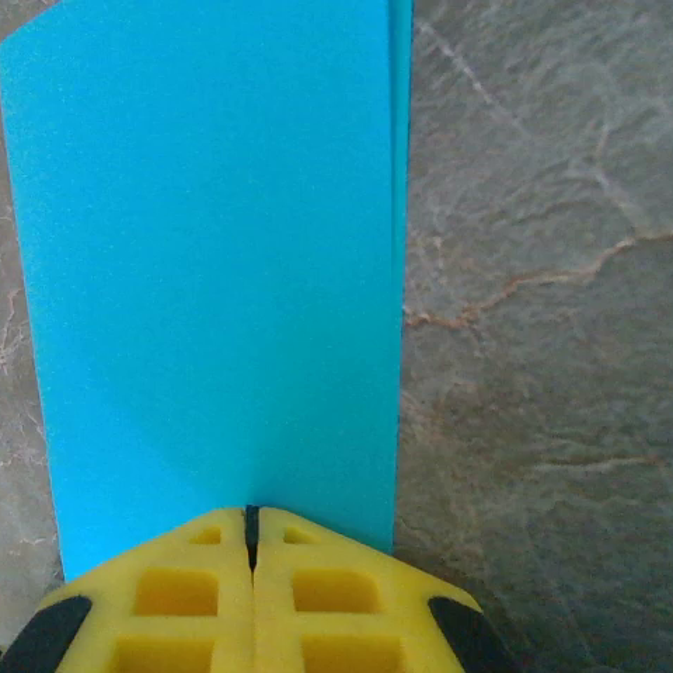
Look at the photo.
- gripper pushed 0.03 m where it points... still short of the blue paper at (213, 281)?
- No.
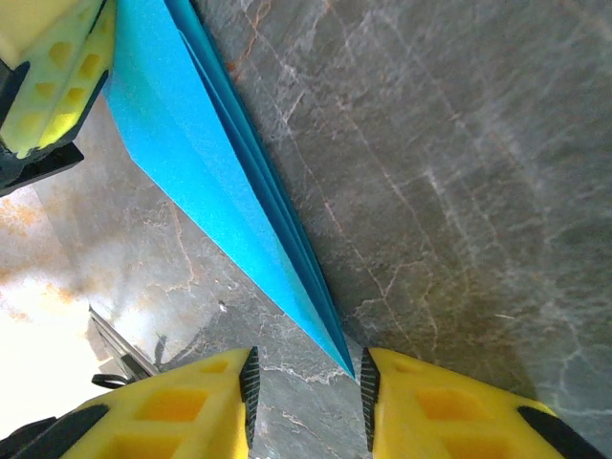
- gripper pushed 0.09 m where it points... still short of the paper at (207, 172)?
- No.
